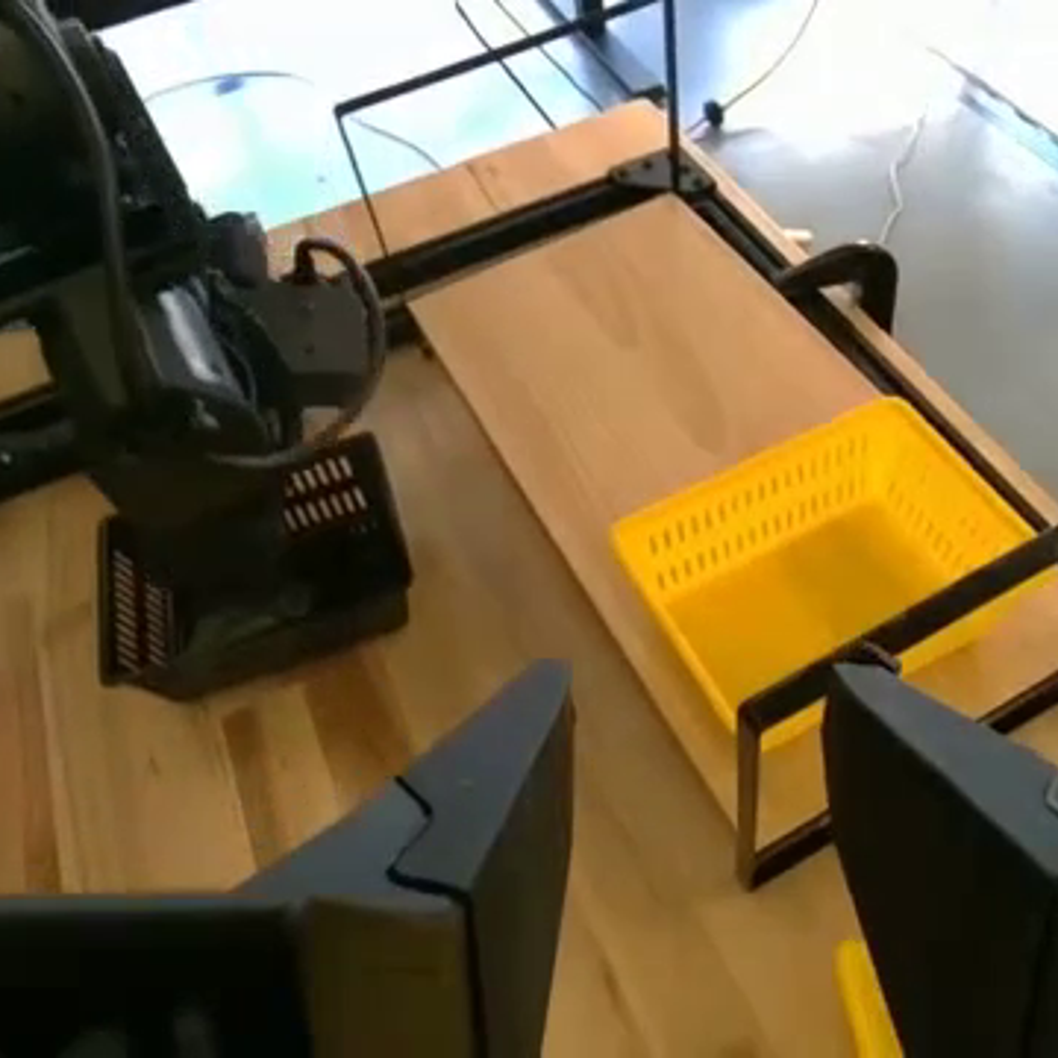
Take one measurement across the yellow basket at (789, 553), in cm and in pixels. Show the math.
Real span ≈ 15.7 cm
Opposite edges: (666, 629), (952, 448)
Span in pixels = √((952 - 666)² + (629 - 448)²) = 338 px
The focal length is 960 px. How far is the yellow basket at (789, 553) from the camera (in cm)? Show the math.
Depth = focal length · real span / span in pixels = 960 · 15.7 / 338 = 44.6 cm
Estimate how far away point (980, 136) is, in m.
2.260
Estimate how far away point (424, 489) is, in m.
0.583
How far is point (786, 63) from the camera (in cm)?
256.0
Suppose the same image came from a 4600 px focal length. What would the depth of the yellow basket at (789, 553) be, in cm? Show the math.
Depth = focal length · real span / span in pixels = 4600 · 15.7 / 338 = 213.7 cm
